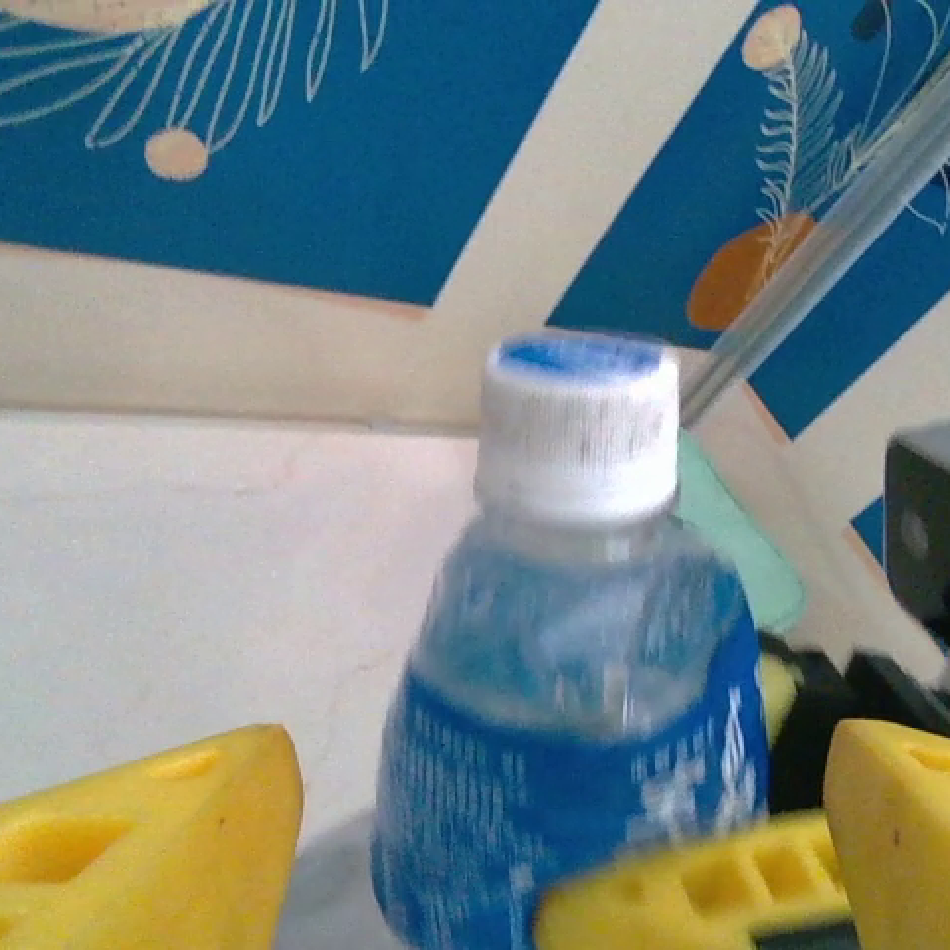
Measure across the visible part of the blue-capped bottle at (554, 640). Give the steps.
Real size ≈ 5.9 cm
Edge pixels: (418, 640), (757, 640)
Size in pixels = 757 - 418 = 339 px
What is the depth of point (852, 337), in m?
0.830
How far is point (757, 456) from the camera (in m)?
0.917
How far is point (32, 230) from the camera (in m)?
0.484
